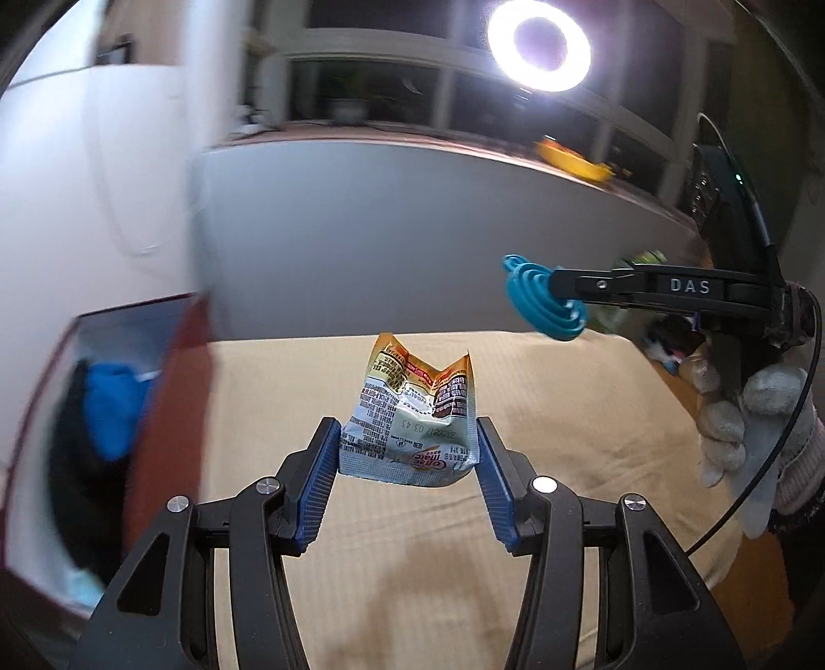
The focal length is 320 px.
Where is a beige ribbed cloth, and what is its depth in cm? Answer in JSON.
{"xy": [567, 412], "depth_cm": 33.4}
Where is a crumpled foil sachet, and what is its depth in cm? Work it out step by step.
Position in the image: (412, 412)
Edges: (357, 402), (478, 434)
Apparent size = √((478 - 357)² + (434 - 402)²) = 125 px
True size ≈ 4.6 cm
Distance from the camera = focal length · true size / apparent size = 320 · 4.6 / 125 = 11.8 cm
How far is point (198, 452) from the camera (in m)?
0.233
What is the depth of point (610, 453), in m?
0.291
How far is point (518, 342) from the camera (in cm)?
41.9
